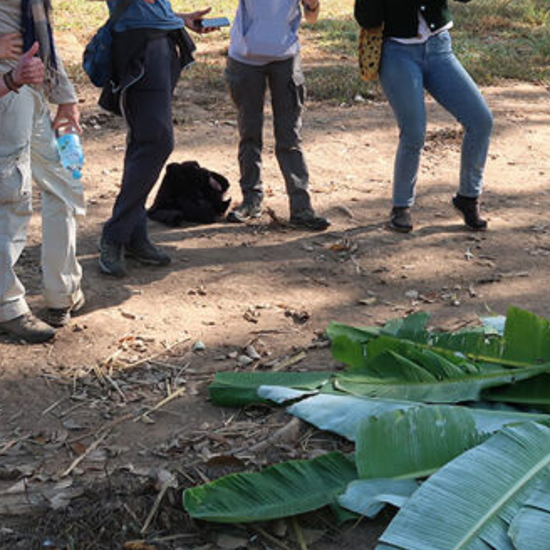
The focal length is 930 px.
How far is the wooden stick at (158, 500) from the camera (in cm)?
284.5
